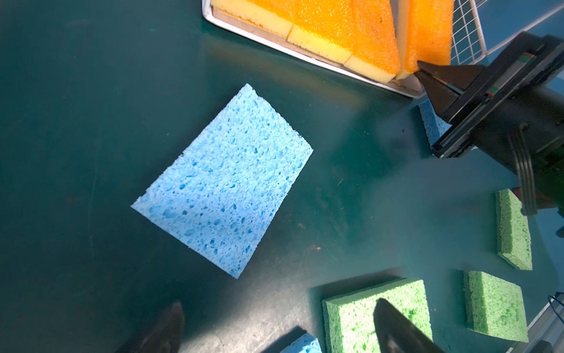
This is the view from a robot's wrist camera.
From the jaws, how far left or right is the blue sponge at (214, 199) (centimeters)? Just the number. Positive means right. -4.1
Is the green sponge at (494, 297) on the left or right of the gripper as seen in the photo? right
Tell me whether the jaws would still fall short of the green sponge at (494, 297) once pushed 6 centimeters along their axis. Yep
